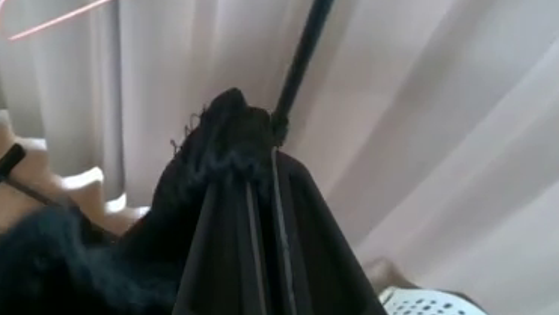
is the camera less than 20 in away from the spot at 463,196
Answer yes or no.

No

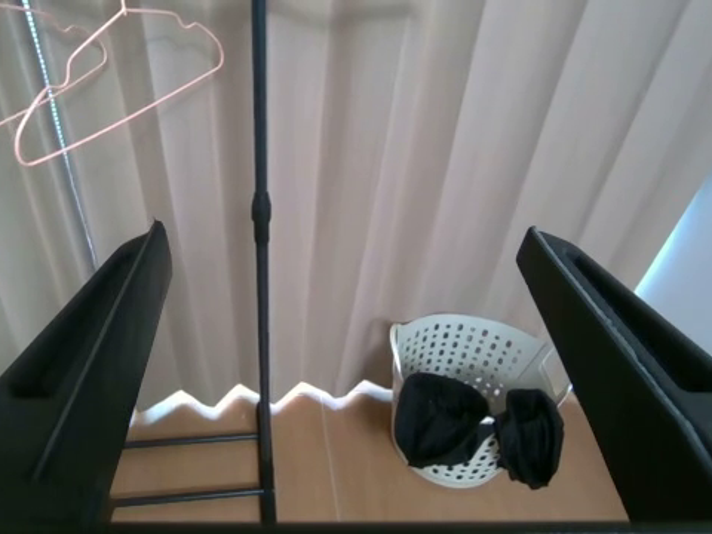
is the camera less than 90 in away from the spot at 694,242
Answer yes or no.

Yes

